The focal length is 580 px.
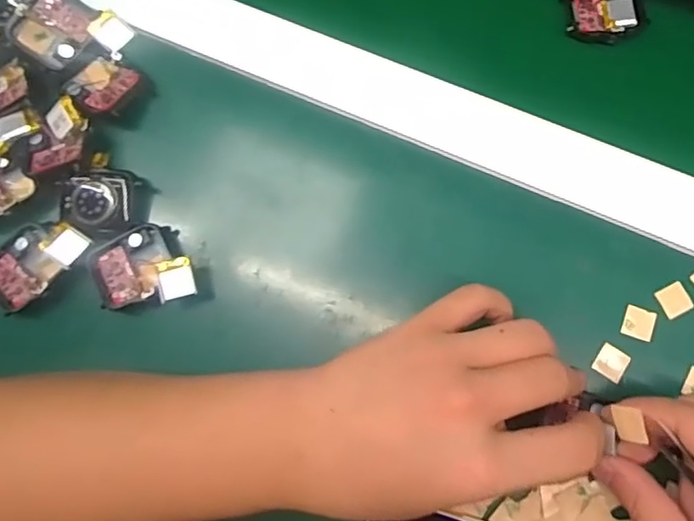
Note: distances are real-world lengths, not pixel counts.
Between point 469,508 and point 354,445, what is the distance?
0.092m

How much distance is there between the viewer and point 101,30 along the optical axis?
347mm

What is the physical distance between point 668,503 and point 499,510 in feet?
0.259

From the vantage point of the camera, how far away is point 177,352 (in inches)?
13.46

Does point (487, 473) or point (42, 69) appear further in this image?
point (42, 69)

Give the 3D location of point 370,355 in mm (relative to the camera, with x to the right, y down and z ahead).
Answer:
(12, 41, 257)

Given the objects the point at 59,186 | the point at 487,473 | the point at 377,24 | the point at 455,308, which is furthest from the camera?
the point at 377,24

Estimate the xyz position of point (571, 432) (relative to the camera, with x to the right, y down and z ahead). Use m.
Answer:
(0.091, 0.069, 0.231)

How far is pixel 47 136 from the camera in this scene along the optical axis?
0.339 metres

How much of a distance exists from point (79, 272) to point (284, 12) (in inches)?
8.79

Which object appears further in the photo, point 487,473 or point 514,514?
point 514,514

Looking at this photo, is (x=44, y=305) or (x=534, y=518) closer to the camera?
(x=534, y=518)

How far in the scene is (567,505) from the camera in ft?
0.934

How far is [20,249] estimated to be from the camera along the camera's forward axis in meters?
0.338

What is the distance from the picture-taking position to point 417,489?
228mm

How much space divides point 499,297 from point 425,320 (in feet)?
0.138

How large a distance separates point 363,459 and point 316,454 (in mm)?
22

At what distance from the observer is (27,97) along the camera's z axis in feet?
1.143

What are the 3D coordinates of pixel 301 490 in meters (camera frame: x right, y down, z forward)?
(-0.017, 0.095, 0.254)

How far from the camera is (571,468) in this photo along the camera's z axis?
22.7cm

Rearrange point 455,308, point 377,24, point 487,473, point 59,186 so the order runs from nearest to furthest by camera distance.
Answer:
1. point 487,473
2. point 455,308
3. point 59,186
4. point 377,24

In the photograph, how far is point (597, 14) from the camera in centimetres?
31.4

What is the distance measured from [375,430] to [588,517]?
0.430ft
